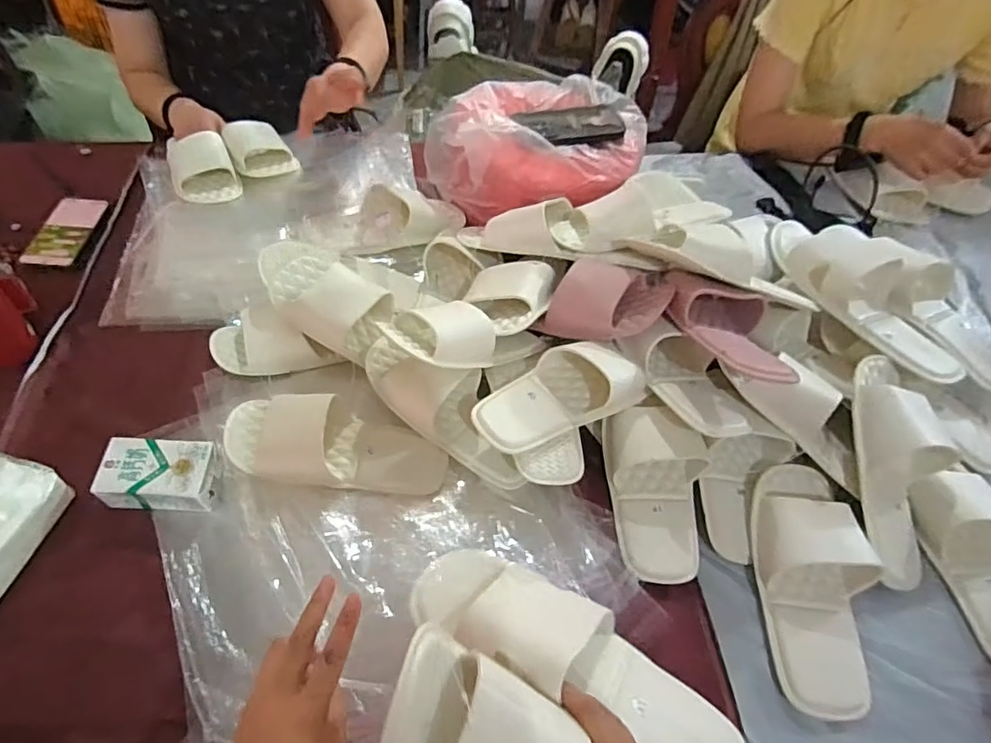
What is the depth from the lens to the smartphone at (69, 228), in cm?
77.5
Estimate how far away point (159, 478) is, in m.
0.540
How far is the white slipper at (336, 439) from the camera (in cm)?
57.1
